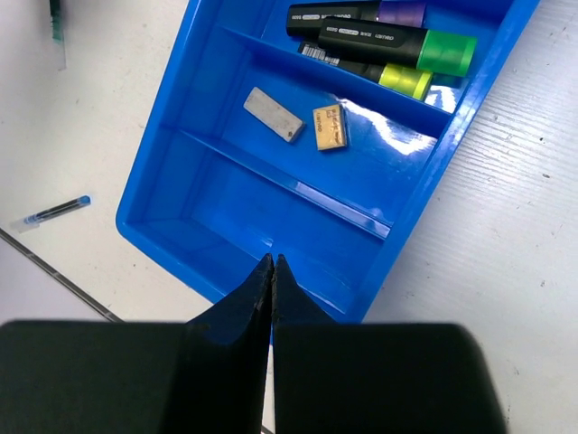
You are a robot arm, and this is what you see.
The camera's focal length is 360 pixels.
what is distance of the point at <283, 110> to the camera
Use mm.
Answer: 288 mm
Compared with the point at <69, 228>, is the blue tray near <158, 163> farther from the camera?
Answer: no
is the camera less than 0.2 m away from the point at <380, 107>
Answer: no
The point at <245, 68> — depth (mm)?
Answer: 302 mm
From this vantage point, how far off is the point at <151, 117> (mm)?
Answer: 255 mm
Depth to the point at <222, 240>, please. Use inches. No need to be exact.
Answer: 13 in
